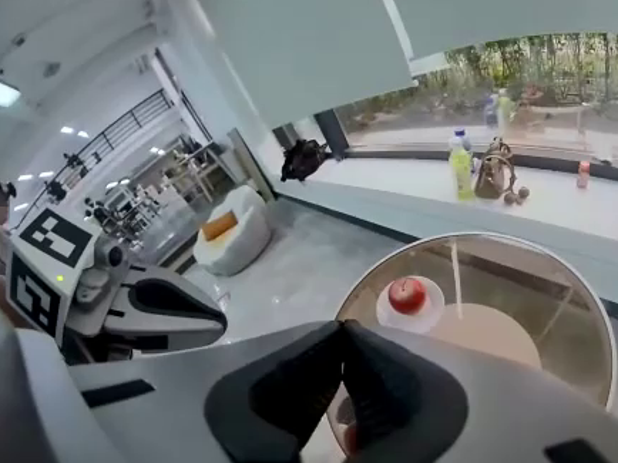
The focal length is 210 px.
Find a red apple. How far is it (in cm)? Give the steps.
Pixel: (406, 292)
Opposite edges: (389, 296), (425, 296)
Size in pixels = 425 − 389 = 36 px
True size ≈ 7.9 cm
Depth = focal length × true size / size in pixels = 210 × 7.9 / 36 = 46.1 cm
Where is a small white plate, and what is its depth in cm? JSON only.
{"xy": [419, 322], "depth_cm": 44.1}
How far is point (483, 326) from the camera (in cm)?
38.6
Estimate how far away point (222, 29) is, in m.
1.46
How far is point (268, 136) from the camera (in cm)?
224.7
